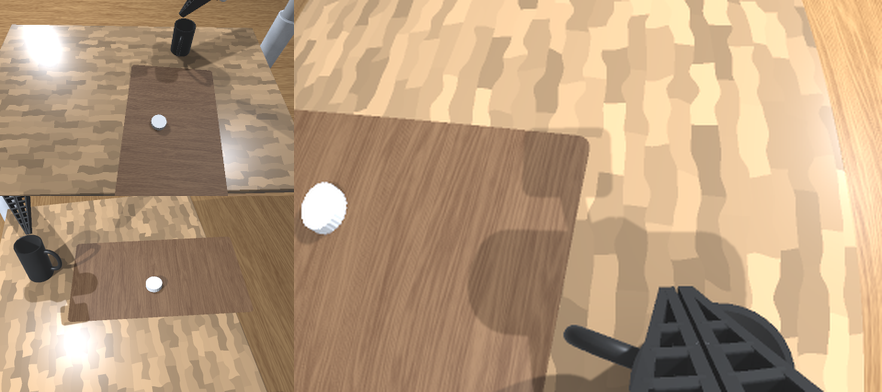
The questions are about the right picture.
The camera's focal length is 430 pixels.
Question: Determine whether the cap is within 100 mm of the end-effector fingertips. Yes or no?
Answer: No.

